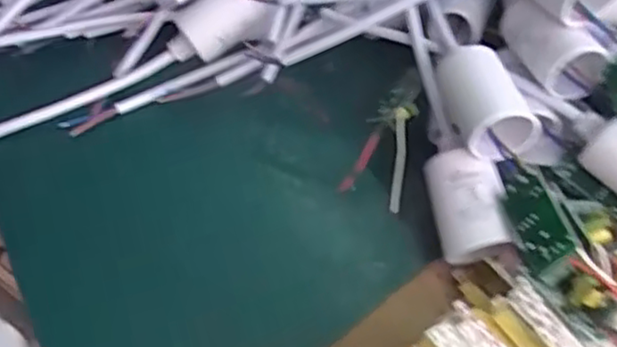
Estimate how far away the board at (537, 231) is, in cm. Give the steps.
Endpoints: (512, 171), (564, 272)
Actual span ~ 4.3 cm
Span in the image = sqrt((564 - 512)**2 + (272 - 171)**2) = 114 px
Focal length ~ 700 px
Distance from the camera = focal length * actual span / span in the image = 700 * 4.3 / 114 = 26.4 cm
